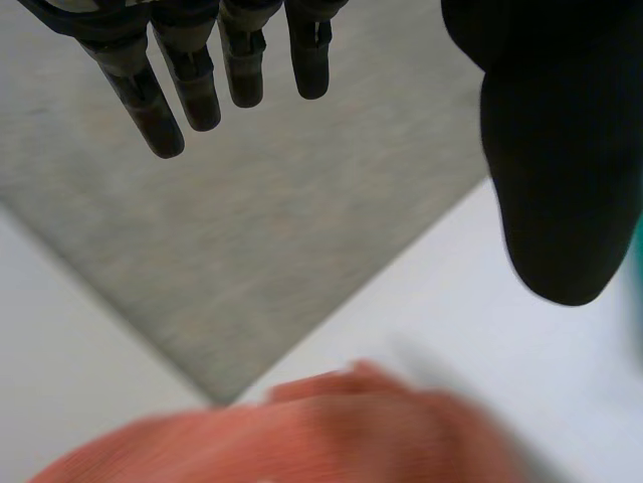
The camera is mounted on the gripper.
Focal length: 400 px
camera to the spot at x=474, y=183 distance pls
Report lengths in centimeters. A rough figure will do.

60 cm

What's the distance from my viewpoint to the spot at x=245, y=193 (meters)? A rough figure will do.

0.55 m

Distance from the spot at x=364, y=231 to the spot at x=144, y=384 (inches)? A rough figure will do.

15 in

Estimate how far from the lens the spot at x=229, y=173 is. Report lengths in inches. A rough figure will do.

21 in

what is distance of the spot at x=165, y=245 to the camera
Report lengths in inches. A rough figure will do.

21 in

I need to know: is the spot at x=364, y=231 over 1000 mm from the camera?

no

